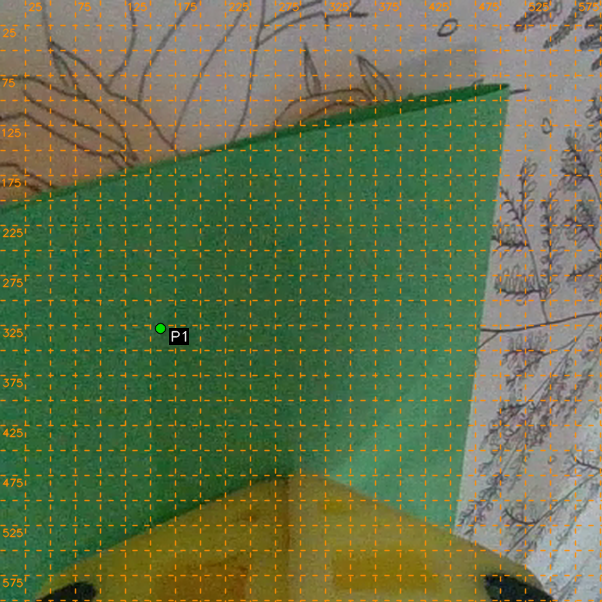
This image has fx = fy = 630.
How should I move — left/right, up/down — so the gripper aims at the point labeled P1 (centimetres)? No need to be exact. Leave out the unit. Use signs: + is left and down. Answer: +1, -4
